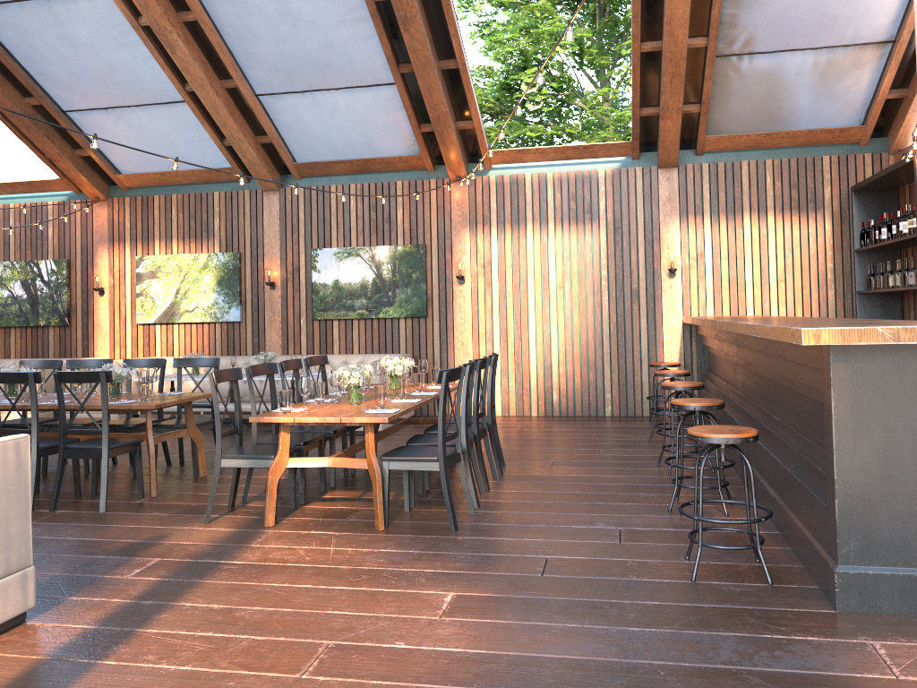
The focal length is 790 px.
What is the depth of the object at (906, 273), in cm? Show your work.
Opposite edges: (905, 256), (906, 286)
True size ≈ 31.0 cm
Apparent size = sqrt((906 - 905)^2 + (286 - 256)^2) = 30 px
Distance = focal length * true size / apparent size = 790 * 31.0 / 30 = 816.3 cm
